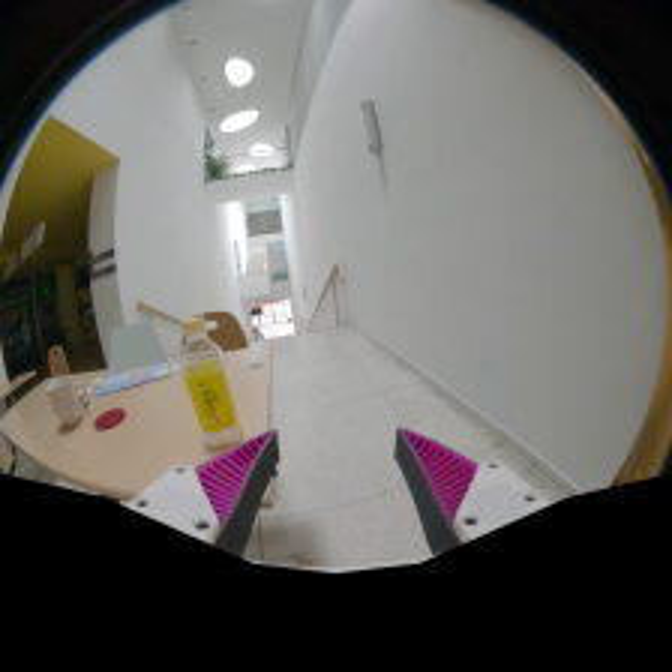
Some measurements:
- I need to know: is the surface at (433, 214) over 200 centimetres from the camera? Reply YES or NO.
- NO
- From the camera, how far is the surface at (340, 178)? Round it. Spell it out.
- two hundred ninety-five centimetres
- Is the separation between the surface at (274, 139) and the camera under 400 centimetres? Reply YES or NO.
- NO
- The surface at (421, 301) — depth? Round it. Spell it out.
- one hundred eighty-nine centimetres
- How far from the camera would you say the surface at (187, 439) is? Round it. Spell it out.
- thirty-two centimetres
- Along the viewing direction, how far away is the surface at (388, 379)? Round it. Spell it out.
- two hundred twenty-three centimetres
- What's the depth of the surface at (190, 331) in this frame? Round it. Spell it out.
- thirty-one centimetres
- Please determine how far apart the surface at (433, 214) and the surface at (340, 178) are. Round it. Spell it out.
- one hundred ninety-nine centimetres
